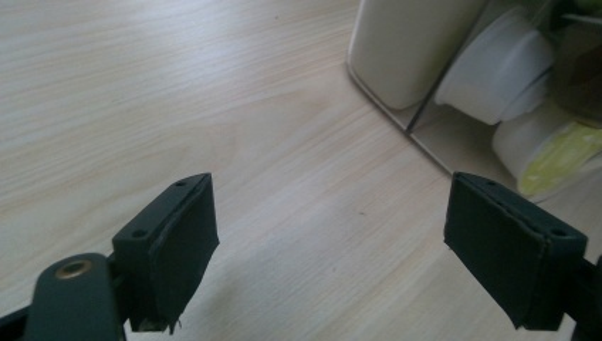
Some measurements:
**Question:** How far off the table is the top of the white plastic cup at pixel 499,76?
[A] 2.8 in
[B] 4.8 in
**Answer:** A

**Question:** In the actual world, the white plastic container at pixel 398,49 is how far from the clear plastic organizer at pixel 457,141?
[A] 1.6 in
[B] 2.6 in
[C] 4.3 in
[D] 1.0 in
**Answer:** B

